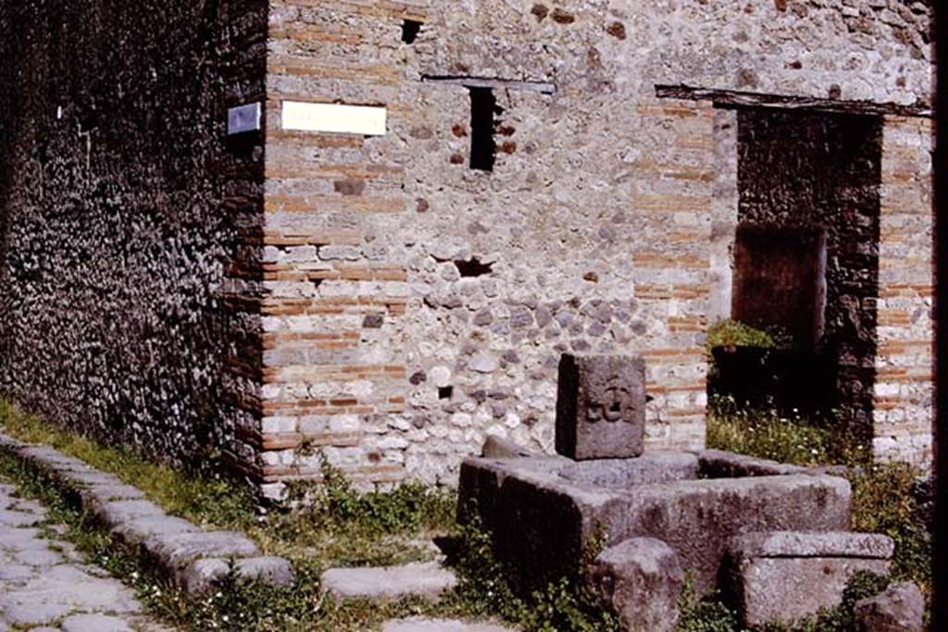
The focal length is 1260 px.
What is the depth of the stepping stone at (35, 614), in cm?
578.9
